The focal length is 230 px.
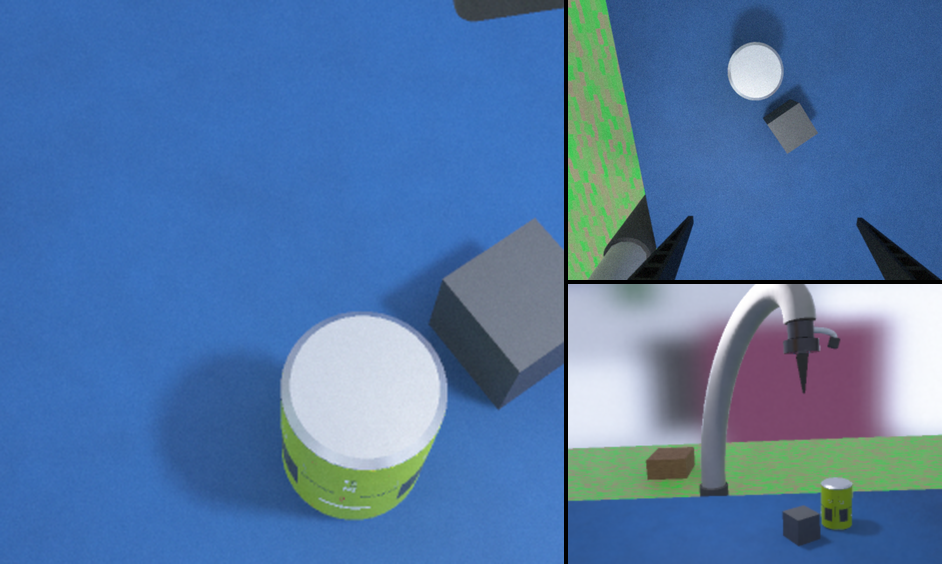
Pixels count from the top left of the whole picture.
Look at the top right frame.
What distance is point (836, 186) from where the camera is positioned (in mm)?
484

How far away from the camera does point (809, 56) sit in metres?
0.410

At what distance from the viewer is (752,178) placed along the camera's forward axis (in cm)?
46.2

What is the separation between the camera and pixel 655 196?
0.453 metres

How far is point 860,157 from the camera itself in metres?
0.471

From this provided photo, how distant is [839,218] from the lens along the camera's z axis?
505 millimetres

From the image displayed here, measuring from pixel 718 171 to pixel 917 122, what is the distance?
0.405 meters

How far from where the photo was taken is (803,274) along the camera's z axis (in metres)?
0.536

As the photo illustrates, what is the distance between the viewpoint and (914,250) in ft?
1.796

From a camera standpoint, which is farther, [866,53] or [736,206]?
[736,206]

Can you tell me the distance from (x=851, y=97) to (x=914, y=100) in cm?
12.7

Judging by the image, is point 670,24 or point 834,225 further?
point 834,225

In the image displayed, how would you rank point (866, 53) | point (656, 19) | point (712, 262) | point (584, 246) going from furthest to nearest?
point (584, 246) > point (712, 262) > point (866, 53) > point (656, 19)

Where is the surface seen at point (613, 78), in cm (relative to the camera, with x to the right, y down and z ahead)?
(-72.4, -31.3, 119.4)

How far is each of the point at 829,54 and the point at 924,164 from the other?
311mm

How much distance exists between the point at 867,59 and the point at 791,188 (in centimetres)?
28.2

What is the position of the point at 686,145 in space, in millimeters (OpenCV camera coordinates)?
(-127, 9, 432)
